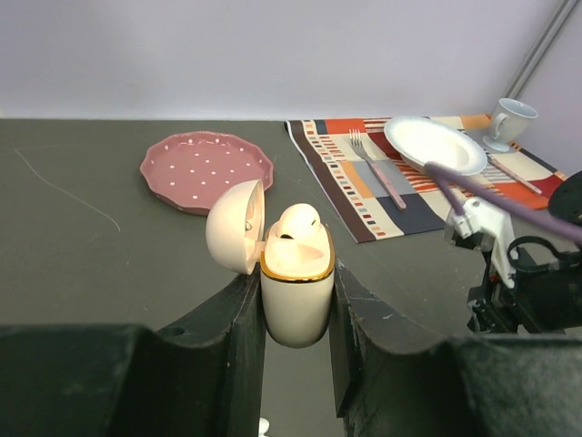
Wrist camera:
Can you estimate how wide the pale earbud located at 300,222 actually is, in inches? Best guess: 0.6 inches.
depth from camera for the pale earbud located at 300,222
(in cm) That's 12.5 centimetres.
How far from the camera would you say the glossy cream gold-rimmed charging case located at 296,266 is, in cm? Approximately 10.6 centimetres.
